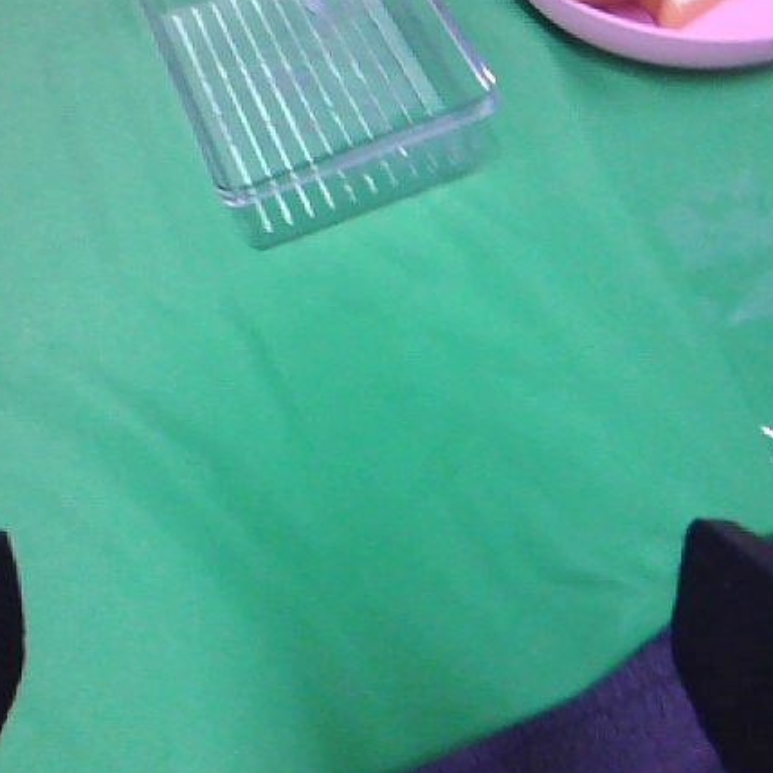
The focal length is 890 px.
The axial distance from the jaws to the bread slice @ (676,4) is 37.3 centimetres.
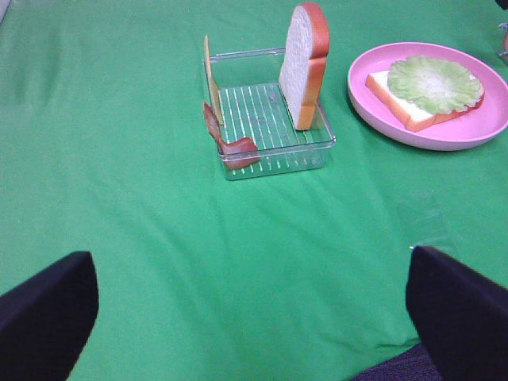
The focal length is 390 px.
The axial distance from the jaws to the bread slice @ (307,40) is 36.4 centimetres.
